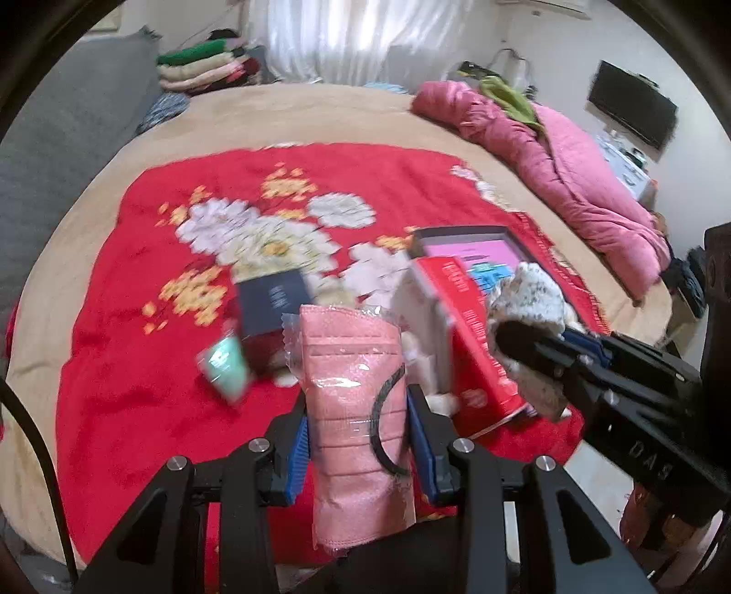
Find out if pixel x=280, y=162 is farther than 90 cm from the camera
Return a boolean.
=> false
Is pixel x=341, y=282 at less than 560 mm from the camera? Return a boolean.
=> true
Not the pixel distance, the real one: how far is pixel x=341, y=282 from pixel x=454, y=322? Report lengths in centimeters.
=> 16.6 cm
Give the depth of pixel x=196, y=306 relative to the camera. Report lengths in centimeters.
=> 30.2 cm
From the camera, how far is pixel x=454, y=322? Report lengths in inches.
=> 9.5 in
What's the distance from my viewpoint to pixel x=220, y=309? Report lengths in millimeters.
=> 309 mm
